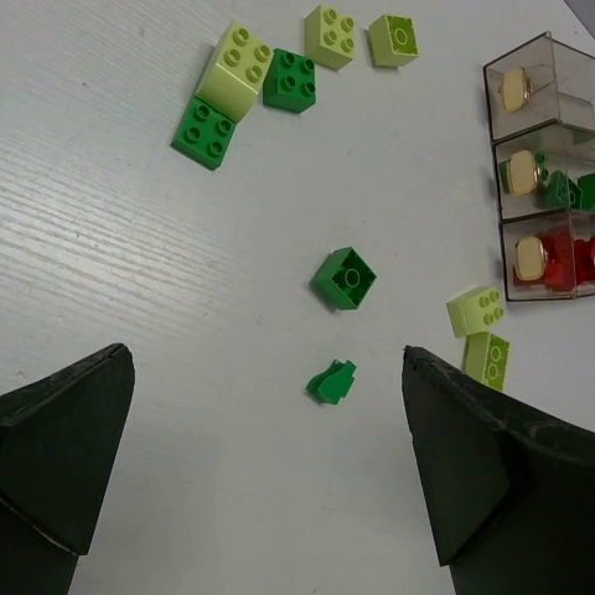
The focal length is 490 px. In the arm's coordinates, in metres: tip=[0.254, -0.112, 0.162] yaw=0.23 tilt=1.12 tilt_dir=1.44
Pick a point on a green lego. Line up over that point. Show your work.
Green lego: at (288, 89)
Going straight down, the gripper lands at: (118, 357)
Error right in the picture ~ 0.095 m
Error up in the picture ~ 0.176 m
Picture right, in the arm's axes = (cos(yaw), sin(yaw)) = (cos(0.23), sin(0.23)) = (0.974, 0.228)
Picture up, in the arm's axes = (-sin(yaw), cos(yaw)) = (-0.228, 0.974)
Move = error right * picture right + error up * picture up = 0.095 * (0.974, 0.228) + 0.176 * (-0.228, 0.974) = (0.052, 0.193) m
Target = tip + move = (0.254, -0.112) + (0.052, 0.193) = (0.306, 0.081) m
Distance to move = sqrt(0.052**2 + 0.193**2) = 0.200 m
Lined up already (within 0.02 m)? 0.200 >= 0.02, so no
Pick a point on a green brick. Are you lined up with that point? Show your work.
Green brick: at (206, 130)
Going straight down, the gripper lands at: (118, 357)
Error right in the picture ~ 0.043 m
Error up in the picture ~ 0.139 m
Picture right, in the arm's axes = (cos(yaw), sin(yaw)) = (cos(0.23), sin(0.23)) = (0.974, 0.228)
Picture up, in the arm's axes = (-sin(yaw), cos(yaw)) = (-0.228, 0.974)
Move = error right * picture right + error up * picture up = 0.043 * (0.974, 0.228) + 0.139 * (-0.228, 0.974) = (0.010, 0.145) m
Target = tip + move = (0.254, -0.112) + (0.010, 0.145) = (0.264, 0.033) m
Distance to move = sqrt(0.010**2 + 0.145**2) = 0.145 m
Lined up (within 0.02 m)? 0.145 >= 0.02, so no
